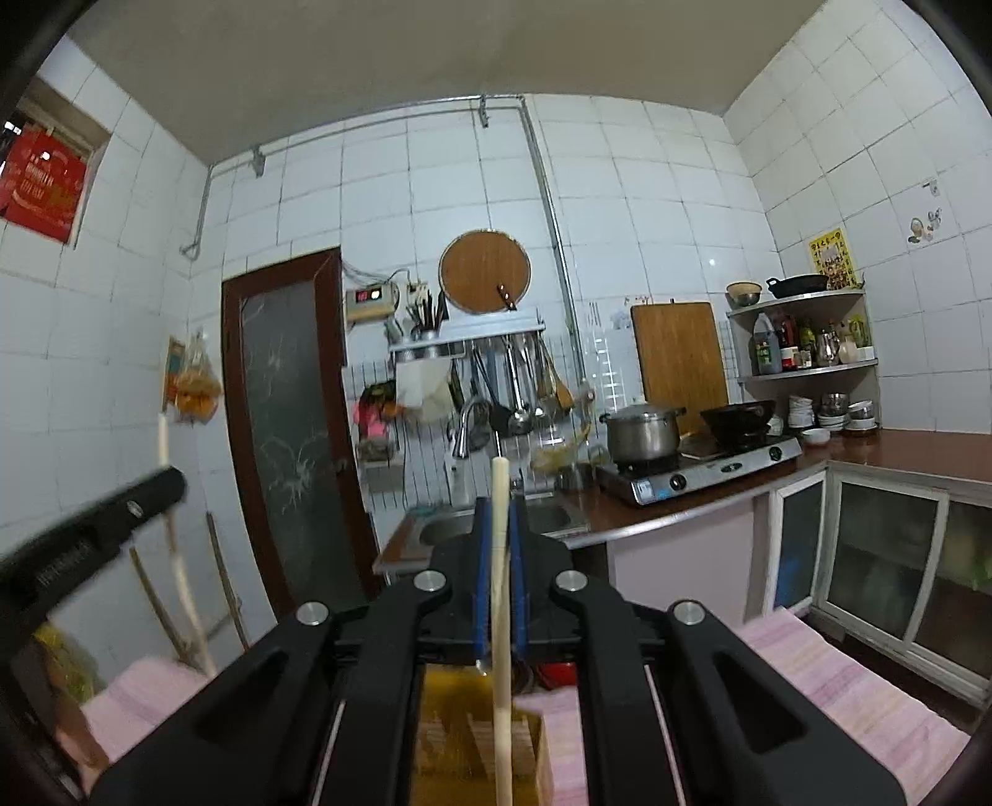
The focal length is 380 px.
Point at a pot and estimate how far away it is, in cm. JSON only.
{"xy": [642, 432], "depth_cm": 112.0}
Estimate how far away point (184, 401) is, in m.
1.293
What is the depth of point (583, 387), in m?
1.454
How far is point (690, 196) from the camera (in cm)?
157.9
